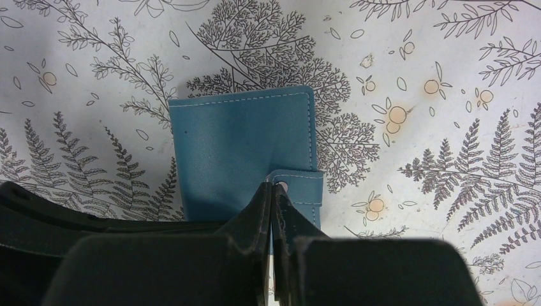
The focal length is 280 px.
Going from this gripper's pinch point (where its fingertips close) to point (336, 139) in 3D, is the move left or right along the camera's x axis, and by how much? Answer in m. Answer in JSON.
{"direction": "right", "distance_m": 0.039}

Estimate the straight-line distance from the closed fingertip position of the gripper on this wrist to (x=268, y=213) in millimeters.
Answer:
49

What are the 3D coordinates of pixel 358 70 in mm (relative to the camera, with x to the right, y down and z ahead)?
(48, -48, 155)

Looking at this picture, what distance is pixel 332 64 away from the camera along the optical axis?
0.154 meters

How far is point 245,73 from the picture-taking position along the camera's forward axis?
15.5 cm

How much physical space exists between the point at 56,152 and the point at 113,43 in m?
0.078

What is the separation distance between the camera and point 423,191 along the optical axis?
0.583ft

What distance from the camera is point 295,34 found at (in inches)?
5.87

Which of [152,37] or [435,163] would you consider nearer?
[152,37]

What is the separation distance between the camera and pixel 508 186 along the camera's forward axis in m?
0.177

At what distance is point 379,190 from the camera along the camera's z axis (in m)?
0.177

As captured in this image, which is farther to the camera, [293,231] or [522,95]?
[522,95]

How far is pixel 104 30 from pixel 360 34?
0.139m

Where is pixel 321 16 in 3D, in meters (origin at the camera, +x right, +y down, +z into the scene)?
(0.026, -0.075, 0.147)

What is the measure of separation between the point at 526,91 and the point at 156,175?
0.742 feet

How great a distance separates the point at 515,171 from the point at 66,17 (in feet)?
0.914

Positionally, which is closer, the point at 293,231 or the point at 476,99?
the point at 293,231

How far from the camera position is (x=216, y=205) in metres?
0.162

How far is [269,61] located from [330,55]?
0.111 feet

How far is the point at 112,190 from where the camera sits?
176mm

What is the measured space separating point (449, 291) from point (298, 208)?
0.135 meters

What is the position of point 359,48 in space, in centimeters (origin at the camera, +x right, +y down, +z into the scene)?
(4.8, -5.9, 15.1)

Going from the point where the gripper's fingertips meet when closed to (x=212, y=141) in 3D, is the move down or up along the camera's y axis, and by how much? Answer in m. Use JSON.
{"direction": "up", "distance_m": 0.026}

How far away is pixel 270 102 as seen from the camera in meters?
0.144

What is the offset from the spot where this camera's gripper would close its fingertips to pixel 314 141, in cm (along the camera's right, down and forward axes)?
(2.3, -2.6, 0.1)
